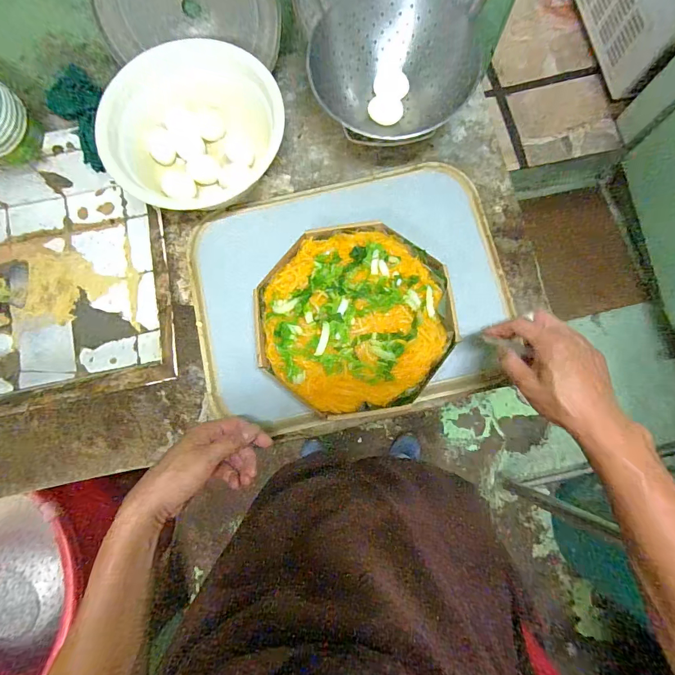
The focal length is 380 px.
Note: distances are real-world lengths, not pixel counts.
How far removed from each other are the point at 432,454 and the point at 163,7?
124.5 cm

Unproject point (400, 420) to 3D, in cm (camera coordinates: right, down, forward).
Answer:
(21.3, 27.9, 128.5)

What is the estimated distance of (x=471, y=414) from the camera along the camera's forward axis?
128.5cm

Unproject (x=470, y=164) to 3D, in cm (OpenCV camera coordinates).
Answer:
(20.9, -27.2, 60.2)

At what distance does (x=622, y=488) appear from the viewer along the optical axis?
31.9 cm

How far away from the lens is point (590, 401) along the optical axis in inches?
13.68

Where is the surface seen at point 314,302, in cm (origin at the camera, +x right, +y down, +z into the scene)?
(-3.0, -4.6, 50.4)

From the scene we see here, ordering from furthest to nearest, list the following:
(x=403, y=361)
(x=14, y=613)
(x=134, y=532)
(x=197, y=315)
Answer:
(x=14, y=613) → (x=197, y=315) → (x=403, y=361) → (x=134, y=532)

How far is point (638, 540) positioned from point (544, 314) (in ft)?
0.689

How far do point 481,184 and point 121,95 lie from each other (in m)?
0.536

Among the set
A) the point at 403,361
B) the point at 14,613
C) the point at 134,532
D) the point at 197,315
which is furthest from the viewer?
the point at 14,613

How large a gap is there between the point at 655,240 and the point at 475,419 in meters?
0.812

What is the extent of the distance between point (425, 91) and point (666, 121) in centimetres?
102.4

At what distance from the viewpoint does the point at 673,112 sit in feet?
3.572

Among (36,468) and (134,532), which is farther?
(36,468)

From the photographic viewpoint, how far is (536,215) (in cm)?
133.7

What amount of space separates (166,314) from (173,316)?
0.013 metres

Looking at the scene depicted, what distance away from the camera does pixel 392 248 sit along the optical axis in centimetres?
51.7

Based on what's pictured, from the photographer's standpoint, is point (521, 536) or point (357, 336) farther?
point (521, 536)

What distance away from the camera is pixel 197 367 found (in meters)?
0.556

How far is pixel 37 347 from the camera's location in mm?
666

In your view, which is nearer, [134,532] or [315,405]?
[134,532]

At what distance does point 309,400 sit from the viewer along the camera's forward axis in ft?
1.639
